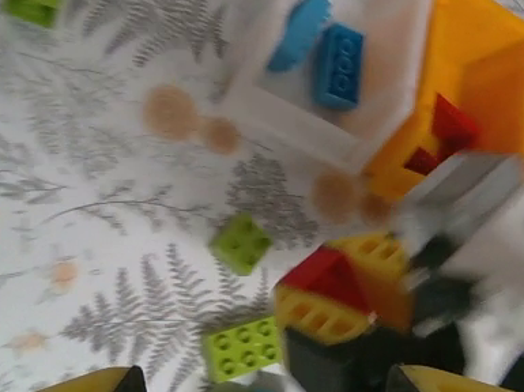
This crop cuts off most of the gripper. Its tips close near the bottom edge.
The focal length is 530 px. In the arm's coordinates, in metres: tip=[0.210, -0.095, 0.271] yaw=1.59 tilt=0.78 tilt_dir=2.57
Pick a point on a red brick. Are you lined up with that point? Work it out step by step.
Red brick: at (327, 275)
Where the gripper would land, going straight down: (58, 321)
Offset right in the picture: about 0.101 m
Offset up in the picture: about 0.023 m
Picture right, in the arm's axes = (cos(yaw), sin(yaw)) = (cos(1.59), sin(1.59)) = (-0.019, 1.000)
Picture up, in the arm's axes = (-sin(yaw), cos(yaw)) = (-1.000, -0.019)
Move = offset right * picture right + offset up * picture up = 0.101 * (-0.019, 1.000) + 0.023 * (-1.000, -0.019) = (-0.025, 0.101) m
New position = tip + move = (0.210, -0.095) + (-0.025, 0.101) = (0.185, 0.006) m
Length of the move = sqrt((-0.025)^2 + 0.101^2) = 0.104 m
Lined up (within 0.02 m)? 0.104 >= 0.02, so no
